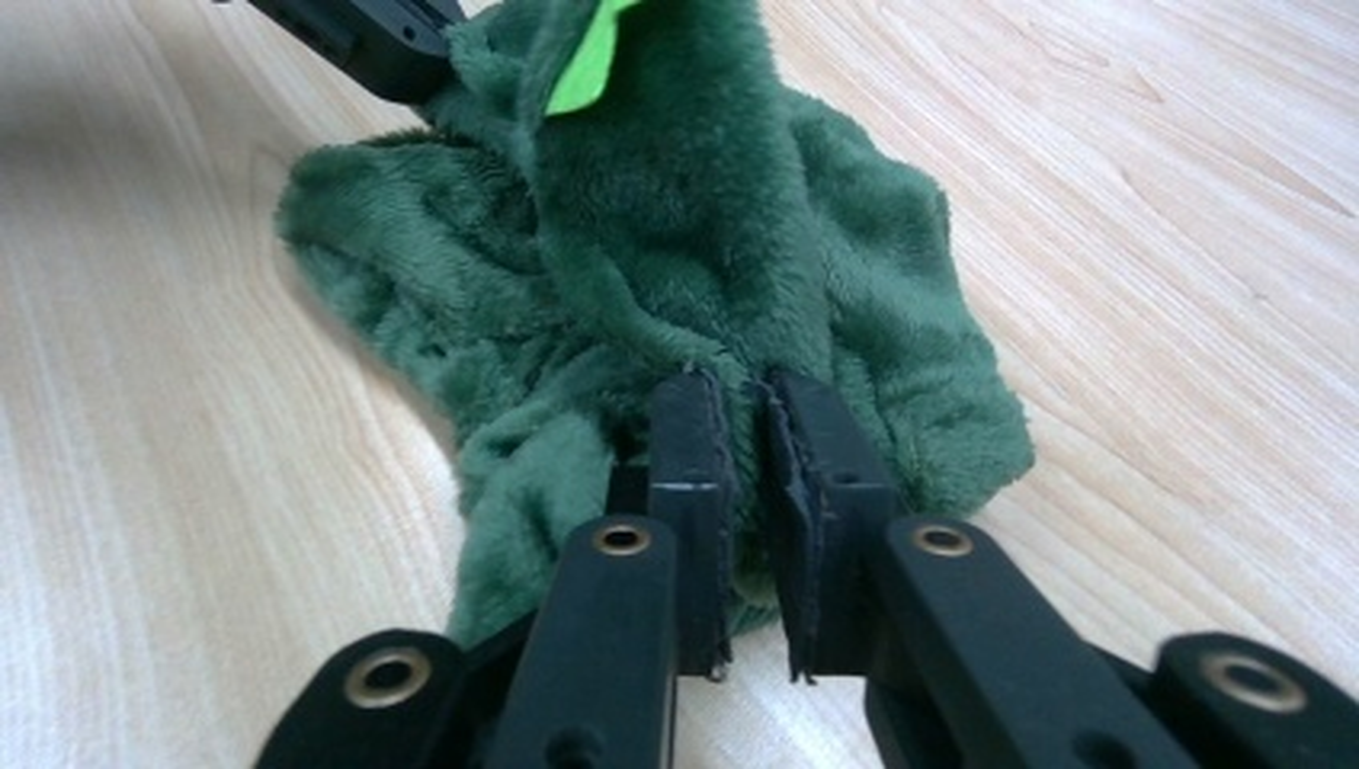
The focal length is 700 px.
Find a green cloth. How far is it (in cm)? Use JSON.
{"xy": [559, 257], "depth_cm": 11.9}
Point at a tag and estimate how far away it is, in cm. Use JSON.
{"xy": [581, 81], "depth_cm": 10.7}
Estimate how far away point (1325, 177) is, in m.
0.240
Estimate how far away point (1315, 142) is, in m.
0.251
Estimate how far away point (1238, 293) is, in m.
0.207
